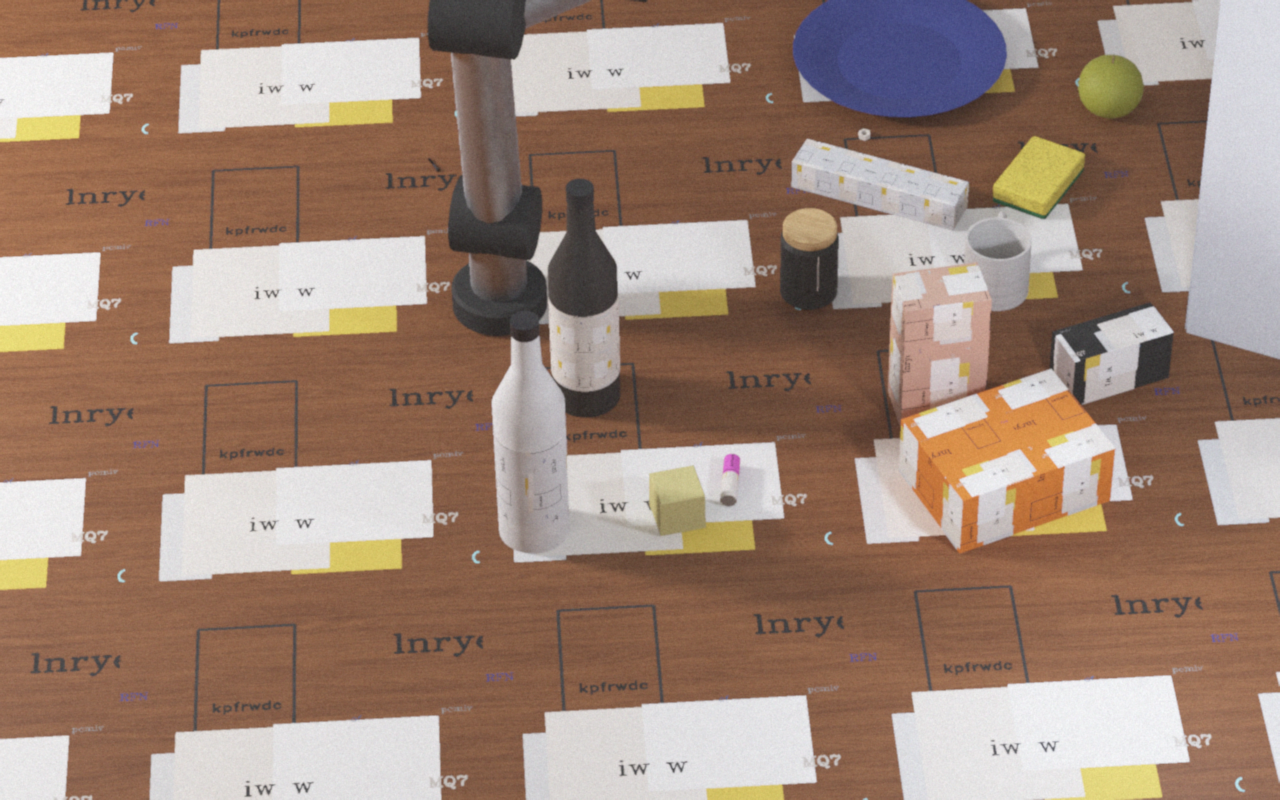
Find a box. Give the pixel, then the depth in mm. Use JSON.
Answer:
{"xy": [938, 337], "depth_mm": 4192}

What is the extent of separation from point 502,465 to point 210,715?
0.402 meters

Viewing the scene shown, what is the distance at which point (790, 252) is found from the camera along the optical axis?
436.8 centimetres

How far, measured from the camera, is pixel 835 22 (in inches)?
188.77

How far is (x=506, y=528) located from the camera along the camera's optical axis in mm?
4137

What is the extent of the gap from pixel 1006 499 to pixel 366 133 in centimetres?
100.5

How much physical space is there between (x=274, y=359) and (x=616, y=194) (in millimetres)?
478

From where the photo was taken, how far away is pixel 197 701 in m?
3.996

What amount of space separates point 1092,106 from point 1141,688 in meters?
0.919

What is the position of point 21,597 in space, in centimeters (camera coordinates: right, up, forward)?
(-65.6, -20.9, 410.9)

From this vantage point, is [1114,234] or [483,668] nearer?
[483,668]

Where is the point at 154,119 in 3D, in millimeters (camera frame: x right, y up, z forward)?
(-588, 340, 4695)

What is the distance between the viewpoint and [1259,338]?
14.254 feet

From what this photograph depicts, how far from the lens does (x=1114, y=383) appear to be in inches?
169.26

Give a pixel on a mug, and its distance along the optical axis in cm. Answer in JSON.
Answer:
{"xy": [1001, 259], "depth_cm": 436.8}

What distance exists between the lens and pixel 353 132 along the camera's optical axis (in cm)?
467.1

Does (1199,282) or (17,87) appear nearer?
(1199,282)

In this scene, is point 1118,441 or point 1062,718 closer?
point 1062,718

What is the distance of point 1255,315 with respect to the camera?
4.325 m
